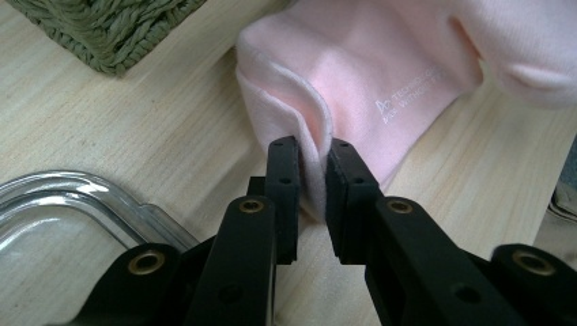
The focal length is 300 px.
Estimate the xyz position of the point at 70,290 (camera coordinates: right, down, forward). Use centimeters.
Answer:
(-6.8, 4.0, 9.2)

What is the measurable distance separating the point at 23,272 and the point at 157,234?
0.130ft

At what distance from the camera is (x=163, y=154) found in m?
0.107

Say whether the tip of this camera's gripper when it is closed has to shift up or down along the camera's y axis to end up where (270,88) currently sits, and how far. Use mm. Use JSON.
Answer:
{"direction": "up", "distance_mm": 30}

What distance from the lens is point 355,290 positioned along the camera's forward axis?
10.8 cm

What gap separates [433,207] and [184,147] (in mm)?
103

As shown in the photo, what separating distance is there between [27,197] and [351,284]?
0.375ft

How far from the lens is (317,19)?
0.117 metres

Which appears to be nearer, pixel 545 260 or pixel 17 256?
pixel 545 260

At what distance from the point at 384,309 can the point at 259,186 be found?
0.045m

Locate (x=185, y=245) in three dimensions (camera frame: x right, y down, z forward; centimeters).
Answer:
(-3.4, 2.8, 9.9)

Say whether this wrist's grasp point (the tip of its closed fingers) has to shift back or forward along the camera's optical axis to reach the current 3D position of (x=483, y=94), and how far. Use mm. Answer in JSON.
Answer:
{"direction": "forward", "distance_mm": 31}

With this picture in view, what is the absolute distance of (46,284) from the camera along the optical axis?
0.298 feet

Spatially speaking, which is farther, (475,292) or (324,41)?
(324,41)

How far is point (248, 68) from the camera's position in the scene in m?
0.095

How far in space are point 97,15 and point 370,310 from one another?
0.130m

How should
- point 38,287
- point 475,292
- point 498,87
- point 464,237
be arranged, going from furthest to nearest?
point 498,87 > point 464,237 > point 38,287 > point 475,292

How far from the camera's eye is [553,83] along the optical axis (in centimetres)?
8.3

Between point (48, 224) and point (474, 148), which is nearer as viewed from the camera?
point (48, 224)

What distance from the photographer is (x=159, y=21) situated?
0.358 ft

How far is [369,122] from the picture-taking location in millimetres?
103

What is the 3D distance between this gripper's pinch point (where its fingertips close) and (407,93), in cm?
4.9

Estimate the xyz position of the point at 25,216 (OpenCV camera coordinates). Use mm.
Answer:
(-84, 18, 94)

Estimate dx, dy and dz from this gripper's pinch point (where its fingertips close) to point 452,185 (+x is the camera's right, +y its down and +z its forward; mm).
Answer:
(61, 3, 15)

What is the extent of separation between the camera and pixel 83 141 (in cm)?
10.3

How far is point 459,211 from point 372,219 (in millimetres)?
77

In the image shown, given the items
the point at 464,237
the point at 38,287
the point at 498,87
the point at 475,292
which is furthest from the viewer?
the point at 498,87
